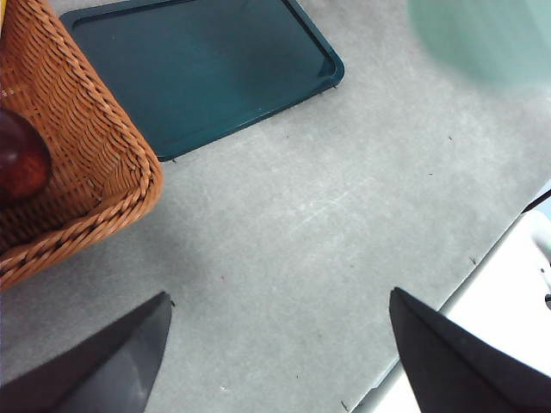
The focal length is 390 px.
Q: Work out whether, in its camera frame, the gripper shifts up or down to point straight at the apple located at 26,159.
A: up
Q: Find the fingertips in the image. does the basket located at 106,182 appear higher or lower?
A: higher
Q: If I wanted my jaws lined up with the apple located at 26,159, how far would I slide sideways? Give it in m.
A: left 0.156 metres
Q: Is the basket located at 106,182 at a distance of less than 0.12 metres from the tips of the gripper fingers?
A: no
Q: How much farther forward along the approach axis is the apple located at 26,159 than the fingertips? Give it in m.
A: 0.128 metres
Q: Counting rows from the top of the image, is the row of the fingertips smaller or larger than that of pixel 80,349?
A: smaller
